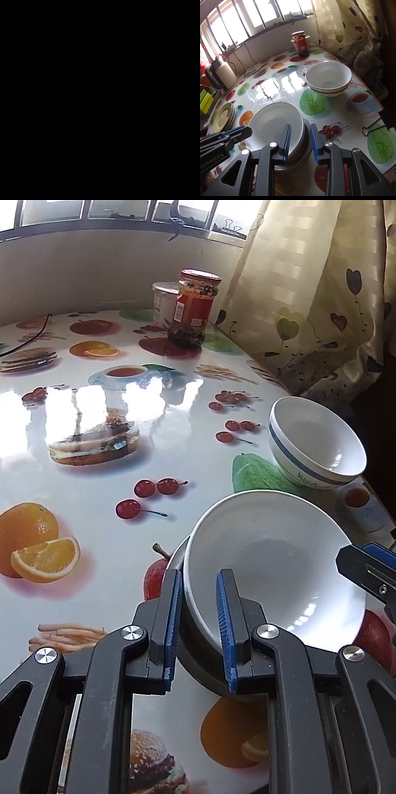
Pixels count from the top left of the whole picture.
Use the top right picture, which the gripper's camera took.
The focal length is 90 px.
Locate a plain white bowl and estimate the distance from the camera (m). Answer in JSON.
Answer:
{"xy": [275, 119], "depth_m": 0.159}

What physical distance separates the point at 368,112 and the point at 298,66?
0.317m

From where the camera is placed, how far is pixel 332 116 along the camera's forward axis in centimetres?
19.5

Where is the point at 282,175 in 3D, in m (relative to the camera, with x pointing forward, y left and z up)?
(0.134, 0.031, -0.153)

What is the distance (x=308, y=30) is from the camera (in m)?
0.544

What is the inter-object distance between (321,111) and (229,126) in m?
0.308

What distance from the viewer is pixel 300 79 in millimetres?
319

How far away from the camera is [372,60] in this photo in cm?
37.5

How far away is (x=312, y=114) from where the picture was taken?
0.215 meters

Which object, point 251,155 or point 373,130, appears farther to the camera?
point 373,130

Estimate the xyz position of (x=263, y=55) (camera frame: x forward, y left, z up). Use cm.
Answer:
(63.4, 27.1, 32.9)

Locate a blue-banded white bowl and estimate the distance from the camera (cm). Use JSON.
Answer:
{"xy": [328, 78], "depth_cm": 23.9}

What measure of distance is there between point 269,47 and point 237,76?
0.347 meters

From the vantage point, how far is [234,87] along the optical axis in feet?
1.631

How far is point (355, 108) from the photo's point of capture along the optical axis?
187 mm

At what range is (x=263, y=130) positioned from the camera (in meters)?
0.156

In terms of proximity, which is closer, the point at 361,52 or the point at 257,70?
the point at 361,52

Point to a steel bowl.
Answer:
(305, 144)

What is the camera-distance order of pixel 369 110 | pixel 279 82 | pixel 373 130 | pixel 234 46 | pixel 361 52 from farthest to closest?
pixel 234 46
pixel 361 52
pixel 279 82
pixel 369 110
pixel 373 130

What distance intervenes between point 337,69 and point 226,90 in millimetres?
623

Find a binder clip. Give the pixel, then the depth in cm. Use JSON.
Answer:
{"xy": [373, 124], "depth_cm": 14.4}
